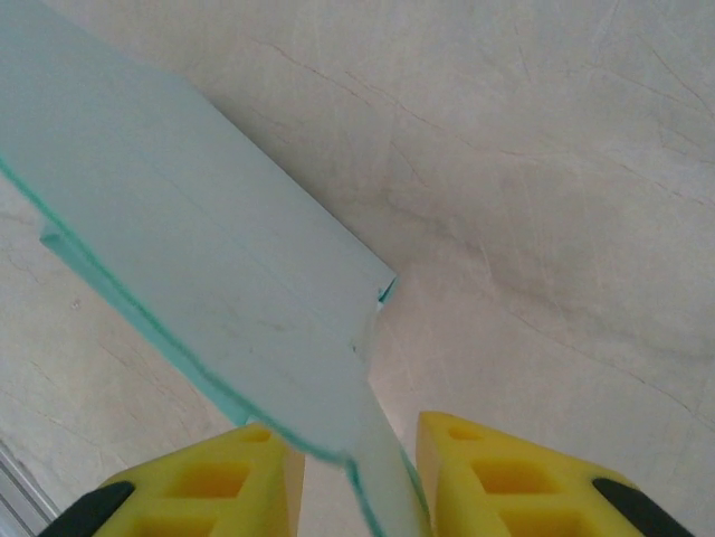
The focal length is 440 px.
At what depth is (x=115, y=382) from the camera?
0.301 m

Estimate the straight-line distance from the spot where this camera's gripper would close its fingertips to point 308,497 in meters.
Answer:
0.197

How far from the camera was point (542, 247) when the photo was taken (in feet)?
0.629

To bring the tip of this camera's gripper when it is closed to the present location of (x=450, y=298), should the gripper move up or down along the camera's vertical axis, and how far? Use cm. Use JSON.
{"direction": "up", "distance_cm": 2.2}

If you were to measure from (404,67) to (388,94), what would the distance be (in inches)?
0.54

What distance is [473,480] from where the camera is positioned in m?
0.065

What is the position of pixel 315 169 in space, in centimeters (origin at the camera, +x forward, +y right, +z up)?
(22.3, -1.9, 5.1)

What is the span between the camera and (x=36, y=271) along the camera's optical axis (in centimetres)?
31.0

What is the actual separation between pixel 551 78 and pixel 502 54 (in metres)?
0.023

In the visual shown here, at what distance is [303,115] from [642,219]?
0.524 ft

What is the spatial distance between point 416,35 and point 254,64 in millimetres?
84

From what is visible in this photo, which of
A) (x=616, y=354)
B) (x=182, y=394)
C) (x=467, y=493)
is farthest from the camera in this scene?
(x=182, y=394)

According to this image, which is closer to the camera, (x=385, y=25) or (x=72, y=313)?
(x=385, y=25)

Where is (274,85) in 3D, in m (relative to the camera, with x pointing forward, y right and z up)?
(0.223, -0.040, 0.094)

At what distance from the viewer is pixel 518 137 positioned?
7.39 inches

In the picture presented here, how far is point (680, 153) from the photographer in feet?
0.554

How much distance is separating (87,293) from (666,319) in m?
0.332

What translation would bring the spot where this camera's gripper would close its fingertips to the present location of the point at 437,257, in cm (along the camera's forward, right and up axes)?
(11.6, 3.9, 4.1)

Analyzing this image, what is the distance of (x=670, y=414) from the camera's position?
0.608 feet

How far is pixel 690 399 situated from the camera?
0.597 ft

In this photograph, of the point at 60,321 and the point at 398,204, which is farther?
the point at 60,321

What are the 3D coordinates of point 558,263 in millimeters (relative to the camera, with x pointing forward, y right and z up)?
(191, 90, 3)

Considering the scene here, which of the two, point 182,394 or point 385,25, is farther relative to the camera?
point 182,394

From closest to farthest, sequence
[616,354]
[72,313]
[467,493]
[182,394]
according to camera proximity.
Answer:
[467,493] → [616,354] → [182,394] → [72,313]

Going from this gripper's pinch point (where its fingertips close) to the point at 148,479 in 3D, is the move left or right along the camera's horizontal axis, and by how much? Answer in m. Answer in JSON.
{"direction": "left", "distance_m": 0.032}

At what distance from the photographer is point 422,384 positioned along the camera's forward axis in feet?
0.729
